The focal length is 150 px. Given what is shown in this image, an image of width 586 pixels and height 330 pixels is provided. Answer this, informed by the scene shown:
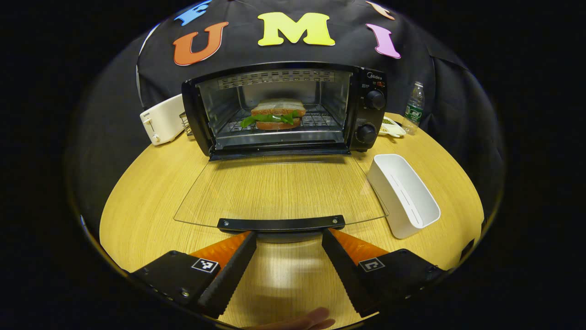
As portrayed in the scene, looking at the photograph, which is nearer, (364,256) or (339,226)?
(364,256)

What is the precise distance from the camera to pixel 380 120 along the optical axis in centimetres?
21.1

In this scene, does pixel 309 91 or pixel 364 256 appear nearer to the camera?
pixel 364 256

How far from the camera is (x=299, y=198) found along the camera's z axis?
20.3 cm

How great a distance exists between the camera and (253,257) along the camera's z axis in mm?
133

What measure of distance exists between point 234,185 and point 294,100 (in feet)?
0.774

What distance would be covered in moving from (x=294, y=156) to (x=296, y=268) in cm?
21.5

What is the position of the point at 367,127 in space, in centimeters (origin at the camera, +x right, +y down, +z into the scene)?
(12.5, -7.3, 21.8)

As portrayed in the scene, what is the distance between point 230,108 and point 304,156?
0.726 ft

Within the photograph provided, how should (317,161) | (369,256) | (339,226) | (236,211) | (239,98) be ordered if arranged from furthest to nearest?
(239,98), (317,161), (236,211), (339,226), (369,256)

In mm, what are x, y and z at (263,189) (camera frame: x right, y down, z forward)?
(-45, 42, 218)

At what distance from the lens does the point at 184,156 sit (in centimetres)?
29.7

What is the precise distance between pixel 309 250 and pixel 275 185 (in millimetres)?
122

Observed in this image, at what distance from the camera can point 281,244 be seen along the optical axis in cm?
14.8

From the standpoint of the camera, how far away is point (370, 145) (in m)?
0.250

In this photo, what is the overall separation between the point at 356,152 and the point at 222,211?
0.276 m

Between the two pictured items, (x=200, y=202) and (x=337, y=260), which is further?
(x=200, y=202)

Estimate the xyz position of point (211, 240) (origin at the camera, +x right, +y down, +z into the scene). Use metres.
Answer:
(-0.106, 0.111, 0.144)

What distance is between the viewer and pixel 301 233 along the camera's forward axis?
140 millimetres

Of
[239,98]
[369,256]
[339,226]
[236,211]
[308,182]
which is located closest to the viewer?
[369,256]

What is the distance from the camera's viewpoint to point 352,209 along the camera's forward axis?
0.597ft

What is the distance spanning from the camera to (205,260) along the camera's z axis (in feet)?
0.207

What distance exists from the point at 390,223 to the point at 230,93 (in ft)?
1.411
